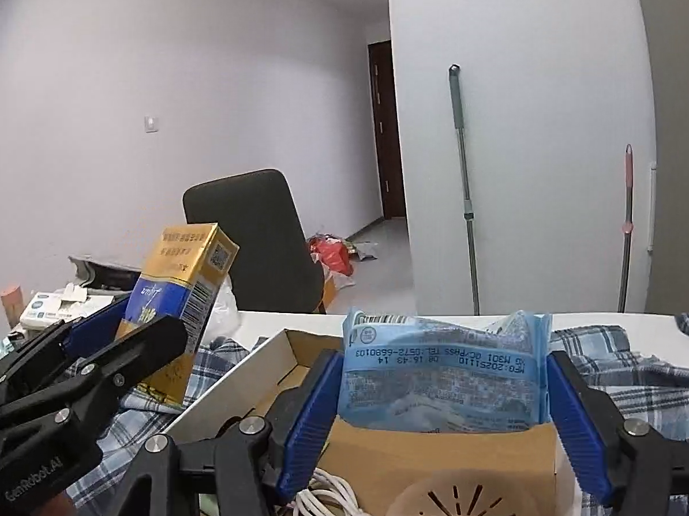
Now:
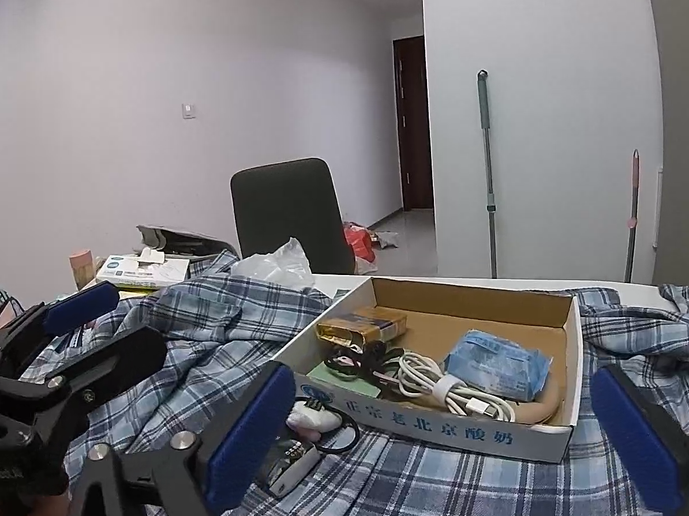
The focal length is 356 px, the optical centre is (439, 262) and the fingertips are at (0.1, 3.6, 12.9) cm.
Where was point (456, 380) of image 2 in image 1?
out of view
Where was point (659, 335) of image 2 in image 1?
out of view
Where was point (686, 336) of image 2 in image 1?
out of view
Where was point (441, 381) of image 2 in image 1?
out of view
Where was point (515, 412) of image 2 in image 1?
out of view
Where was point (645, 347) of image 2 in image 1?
[676, 439]
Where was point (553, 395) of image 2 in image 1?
out of view
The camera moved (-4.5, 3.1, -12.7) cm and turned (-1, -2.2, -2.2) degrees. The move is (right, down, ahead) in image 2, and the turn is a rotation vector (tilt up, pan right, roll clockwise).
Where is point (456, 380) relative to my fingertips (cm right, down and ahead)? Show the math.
Same point in image 1: out of view, so can't triangulate
Estimated depth ≈ 25.7 cm
Right of the camera ≈ 1.2 cm
Down from the camera ≈ 8.8 cm
From the fingertips = (right, down, depth) - fingertips = (1.2, 8.8, 25.7) - (0.1, 3.6, 12.9) = (1.1, 5.2, 12.8) cm
Between the fingers? no
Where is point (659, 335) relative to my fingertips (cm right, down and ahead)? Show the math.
Same point in image 1: out of view, so can't triangulate
Estimated depth ≈ 28.0 cm
Right of the camera ≈ 20.5 cm
Down from the camera ≈ 6.7 cm
From the fingertips = (right, down, depth) - fingertips = (20.5, 6.7, 28.0) - (0.1, 3.6, 12.9) = (20.4, 3.1, 15.1) cm
Between the fingers? no
